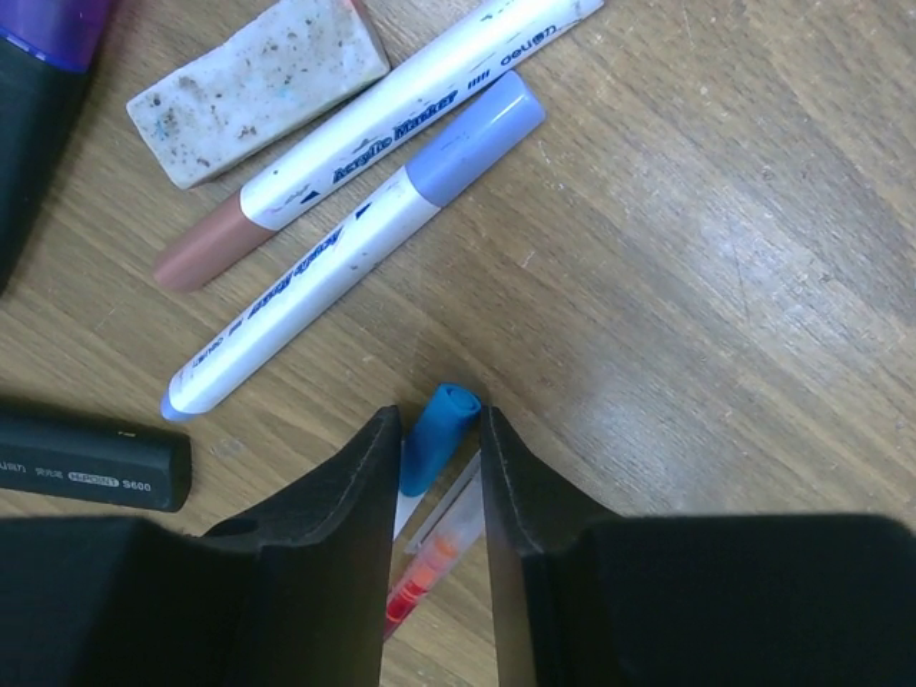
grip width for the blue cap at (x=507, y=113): 1.2 cm.
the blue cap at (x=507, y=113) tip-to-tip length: 3.0 cm.
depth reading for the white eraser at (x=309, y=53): 11.1 cm.
